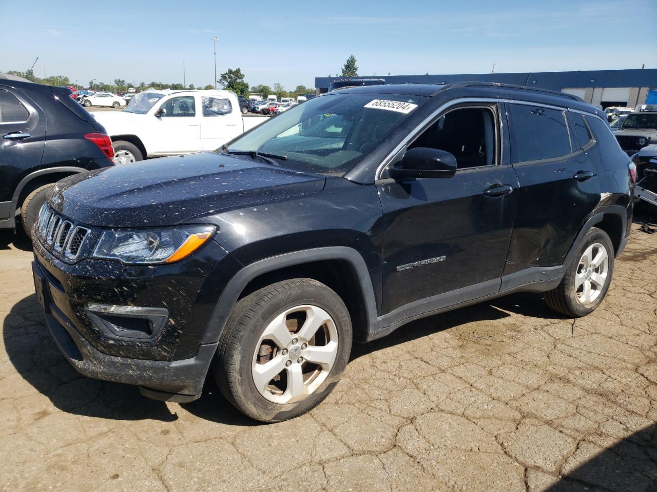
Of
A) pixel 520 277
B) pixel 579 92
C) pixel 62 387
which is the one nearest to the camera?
pixel 62 387

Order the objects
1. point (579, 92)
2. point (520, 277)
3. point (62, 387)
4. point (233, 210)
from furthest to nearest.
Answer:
point (579, 92), point (520, 277), point (62, 387), point (233, 210)

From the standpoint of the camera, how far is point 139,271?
235cm

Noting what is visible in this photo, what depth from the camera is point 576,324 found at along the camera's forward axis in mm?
4438

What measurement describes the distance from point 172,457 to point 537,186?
293 centimetres

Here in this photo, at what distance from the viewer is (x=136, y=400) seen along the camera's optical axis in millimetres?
3004

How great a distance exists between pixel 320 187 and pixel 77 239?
1245 mm

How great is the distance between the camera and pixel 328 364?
2.91 meters

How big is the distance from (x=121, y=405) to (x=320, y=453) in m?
1.17

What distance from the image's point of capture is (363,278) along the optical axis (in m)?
2.90

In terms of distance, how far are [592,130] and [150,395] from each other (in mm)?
3940

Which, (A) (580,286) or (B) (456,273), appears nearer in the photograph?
(B) (456,273)

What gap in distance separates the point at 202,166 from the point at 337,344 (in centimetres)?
137

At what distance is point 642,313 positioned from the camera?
4.71 meters

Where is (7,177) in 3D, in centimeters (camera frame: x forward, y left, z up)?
(517, 316, 68)

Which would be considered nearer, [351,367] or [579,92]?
[351,367]

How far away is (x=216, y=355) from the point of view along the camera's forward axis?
2590mm

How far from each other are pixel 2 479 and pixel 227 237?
57.1 inches

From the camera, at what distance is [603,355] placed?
3.87 meters

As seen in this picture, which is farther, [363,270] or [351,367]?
[351,367]

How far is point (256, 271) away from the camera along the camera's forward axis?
2498 mm

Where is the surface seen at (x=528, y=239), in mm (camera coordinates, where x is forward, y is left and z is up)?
(3746, -1429, 46)

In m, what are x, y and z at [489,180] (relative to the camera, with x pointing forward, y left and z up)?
(3.48, -1.07, 0.44)
